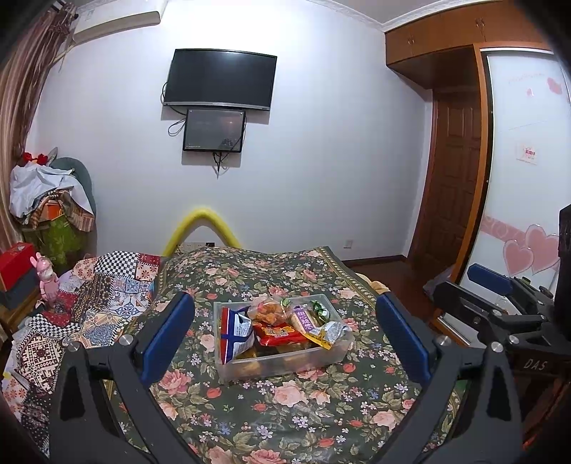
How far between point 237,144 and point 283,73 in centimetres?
66.4

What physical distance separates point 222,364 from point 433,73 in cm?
245.8

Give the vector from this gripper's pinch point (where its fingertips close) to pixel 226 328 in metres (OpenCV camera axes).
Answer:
(-0.092, 0.117, 0.178)

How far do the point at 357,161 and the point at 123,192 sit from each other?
1.87 m

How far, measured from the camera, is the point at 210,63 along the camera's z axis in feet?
3.54

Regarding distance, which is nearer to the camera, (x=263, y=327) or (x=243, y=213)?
(x=263, y=327)

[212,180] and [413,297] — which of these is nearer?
[212,180]

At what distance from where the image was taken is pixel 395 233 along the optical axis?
86.20 inches

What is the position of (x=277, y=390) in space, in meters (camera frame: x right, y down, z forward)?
(-0.016, 0.278, 0.309)

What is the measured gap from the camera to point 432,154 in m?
1.83

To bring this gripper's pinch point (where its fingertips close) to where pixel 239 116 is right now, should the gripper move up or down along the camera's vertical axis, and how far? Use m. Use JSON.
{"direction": "up", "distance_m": 0.783}

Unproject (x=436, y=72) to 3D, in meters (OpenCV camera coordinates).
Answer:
(1.388, -1.462, 1.256)

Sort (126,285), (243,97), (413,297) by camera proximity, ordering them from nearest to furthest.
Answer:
(126,285), (243,97), (413,297)

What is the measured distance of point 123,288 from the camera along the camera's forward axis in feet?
2.40

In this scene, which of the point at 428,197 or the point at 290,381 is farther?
the point at 428,197

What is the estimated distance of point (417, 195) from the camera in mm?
2095

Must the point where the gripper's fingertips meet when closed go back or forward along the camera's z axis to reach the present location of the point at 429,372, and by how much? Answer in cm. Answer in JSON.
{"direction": "back", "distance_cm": 7.2}

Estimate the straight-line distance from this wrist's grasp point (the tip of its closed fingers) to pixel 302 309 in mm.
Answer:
359

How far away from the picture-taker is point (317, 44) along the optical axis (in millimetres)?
1279

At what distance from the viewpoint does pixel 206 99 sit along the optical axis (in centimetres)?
116.9

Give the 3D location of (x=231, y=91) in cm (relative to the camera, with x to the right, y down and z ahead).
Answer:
(-36.3, -91.5, 120.1)

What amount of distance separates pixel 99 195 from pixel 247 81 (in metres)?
1.34

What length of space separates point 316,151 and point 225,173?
2.294ft

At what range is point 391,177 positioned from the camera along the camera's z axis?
6.298 feet

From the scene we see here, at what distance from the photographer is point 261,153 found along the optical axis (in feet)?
4.87

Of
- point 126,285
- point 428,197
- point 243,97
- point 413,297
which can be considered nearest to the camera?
point 126,285

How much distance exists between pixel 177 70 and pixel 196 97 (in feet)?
0.88
